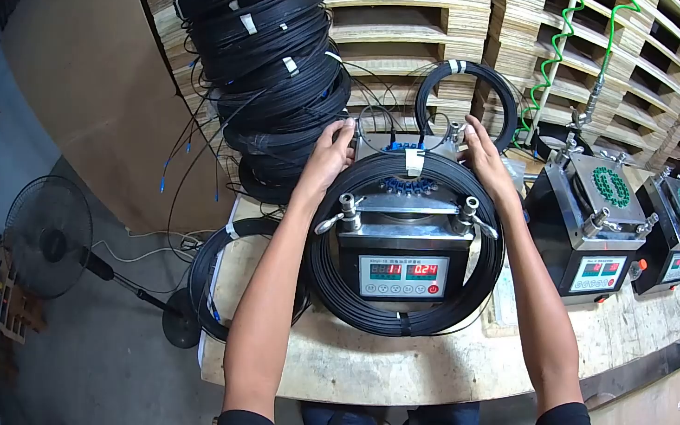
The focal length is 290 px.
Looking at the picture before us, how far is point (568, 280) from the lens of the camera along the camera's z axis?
42.2cm

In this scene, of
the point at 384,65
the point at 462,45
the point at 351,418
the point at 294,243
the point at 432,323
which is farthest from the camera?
the point at 384,65

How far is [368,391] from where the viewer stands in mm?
485

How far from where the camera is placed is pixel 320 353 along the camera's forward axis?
544 mm

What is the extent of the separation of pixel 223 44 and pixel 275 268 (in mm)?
432

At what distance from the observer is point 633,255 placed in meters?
0.375

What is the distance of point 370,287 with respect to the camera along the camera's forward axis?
0.484 m

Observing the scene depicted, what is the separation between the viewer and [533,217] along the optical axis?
0.599 metres

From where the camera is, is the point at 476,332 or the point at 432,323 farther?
the point at 476,332

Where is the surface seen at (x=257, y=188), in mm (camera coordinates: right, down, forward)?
(-237, -69, 787)

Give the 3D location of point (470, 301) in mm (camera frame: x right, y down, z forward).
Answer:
(212, 144, 413)

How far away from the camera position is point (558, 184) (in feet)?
1.510

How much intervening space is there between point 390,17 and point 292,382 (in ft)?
3.482

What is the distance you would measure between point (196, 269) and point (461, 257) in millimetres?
594

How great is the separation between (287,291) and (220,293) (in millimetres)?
388

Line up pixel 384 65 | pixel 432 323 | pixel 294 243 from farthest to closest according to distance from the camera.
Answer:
1. pixel 384 65
2. pixel 432 323
3. pixel 294 243

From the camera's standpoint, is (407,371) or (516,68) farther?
(516,68)

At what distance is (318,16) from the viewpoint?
19.85 inches

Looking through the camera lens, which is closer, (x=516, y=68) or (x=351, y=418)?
(x=351, y=418)

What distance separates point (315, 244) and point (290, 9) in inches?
16.99

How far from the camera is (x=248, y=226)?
29.13 inches

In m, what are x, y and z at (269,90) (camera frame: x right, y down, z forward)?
(-0.150, -0.251, 0.538)

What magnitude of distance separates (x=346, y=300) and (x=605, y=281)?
1.859 ft
